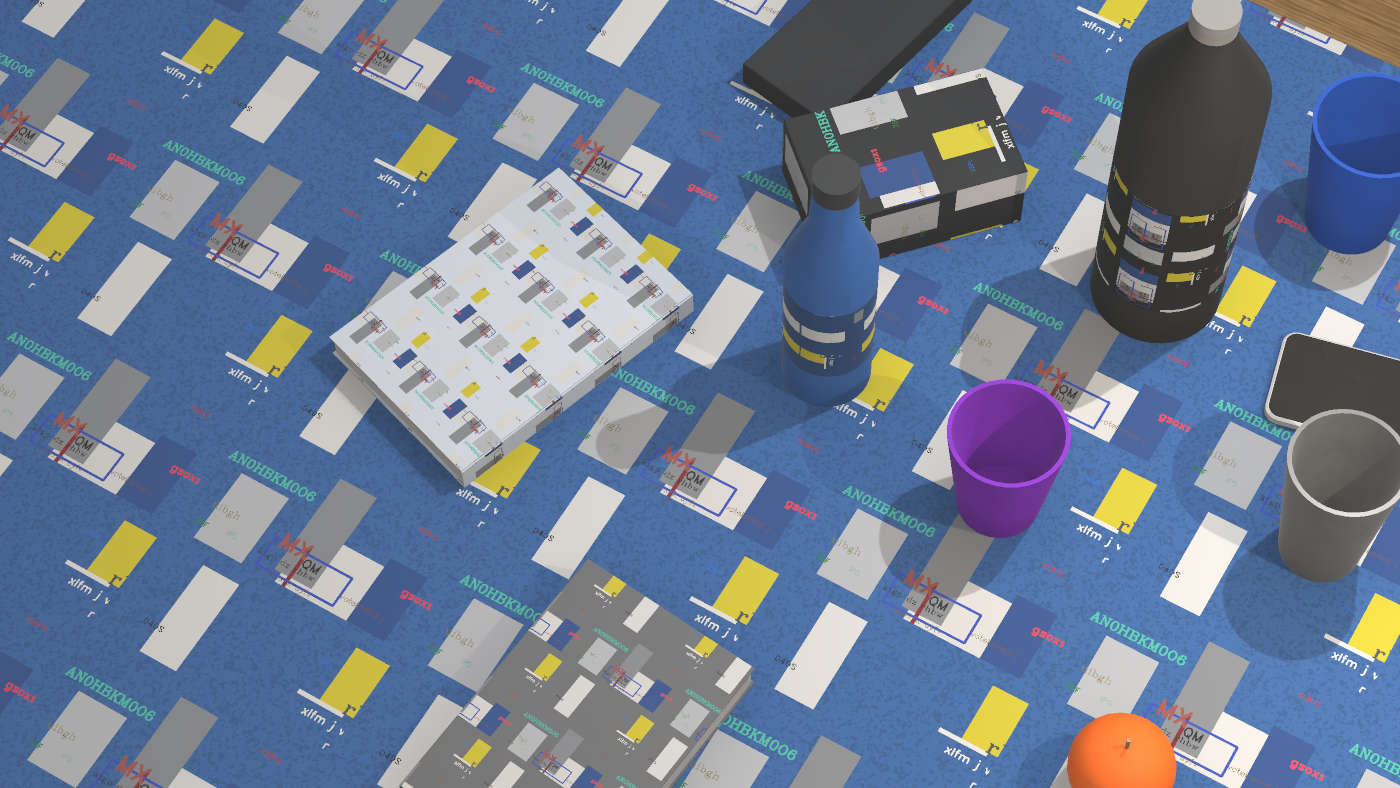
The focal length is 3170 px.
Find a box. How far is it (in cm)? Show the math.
Pixel: (917, 161)
Endpoints: (884, 94), (924, 246)
Apparent size = sqrt((924 - 884)^2 + (246 - 94)^2) = 157 px
True size ≈ 10.6 cm
Distance = focal length * true size / apparent size = 3170 * 10.6 / 157 = 214.0 cm
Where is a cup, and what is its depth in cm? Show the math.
Pixel: (1005, 451)
Endpoints: (965, 522), (1032, 384)
Apparent size = sqrt((1032 - 965)^2 + (522 - 384)^2) = 153 px
True size ≈ 10.2 cm
Distance = focal length * true size / apparent size = 3170 * 10.2 / 153 = 211.3 cm
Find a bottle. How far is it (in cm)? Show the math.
Pixel: (830, 291)
Endpoints: (783, 278), (877, 282)
Apparent size = sqrt((877 - 783)^2 + (282 - 278)^2) = 94 px
True size ≈ 5.9 cm
Distance = focal length * true size / apparent size = 3170 * 5.9 / 94 = 199.0 cm
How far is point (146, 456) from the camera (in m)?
2.077
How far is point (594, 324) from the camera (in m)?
2.099
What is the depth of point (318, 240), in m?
2.159
